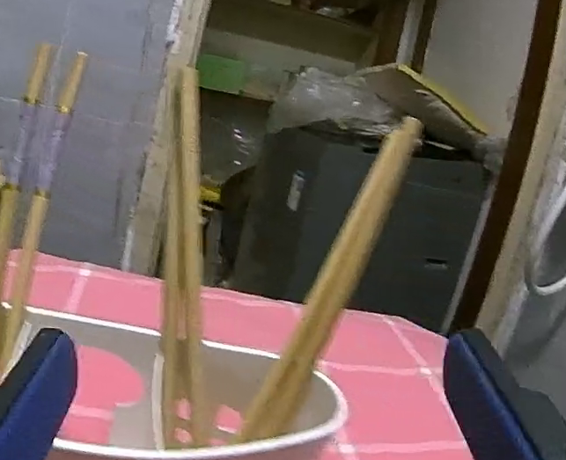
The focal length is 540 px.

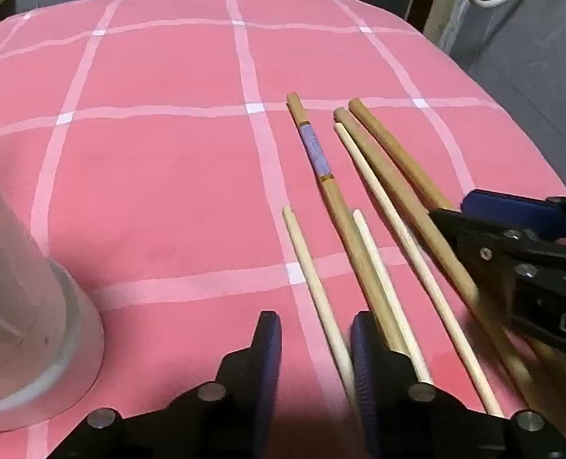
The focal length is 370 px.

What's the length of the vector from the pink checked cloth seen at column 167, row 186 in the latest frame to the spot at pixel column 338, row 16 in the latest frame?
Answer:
About 0.24 m
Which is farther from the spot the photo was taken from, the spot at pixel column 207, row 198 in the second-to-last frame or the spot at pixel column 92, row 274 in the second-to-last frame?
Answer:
The spot at pixel column 207, row 198 in the second-to-last frame
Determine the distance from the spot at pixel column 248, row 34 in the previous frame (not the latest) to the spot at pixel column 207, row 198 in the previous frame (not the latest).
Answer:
About 0.68 m
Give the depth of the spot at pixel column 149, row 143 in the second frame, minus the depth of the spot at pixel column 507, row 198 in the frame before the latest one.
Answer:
-0.90 m
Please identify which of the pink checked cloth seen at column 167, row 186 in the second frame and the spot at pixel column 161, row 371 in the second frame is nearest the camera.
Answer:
The spot at pixel column 161, row 371 in the second frame
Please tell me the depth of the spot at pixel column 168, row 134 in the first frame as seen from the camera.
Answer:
About 0.83 m
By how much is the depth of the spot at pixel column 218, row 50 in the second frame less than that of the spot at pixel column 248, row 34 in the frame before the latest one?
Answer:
1.84 m
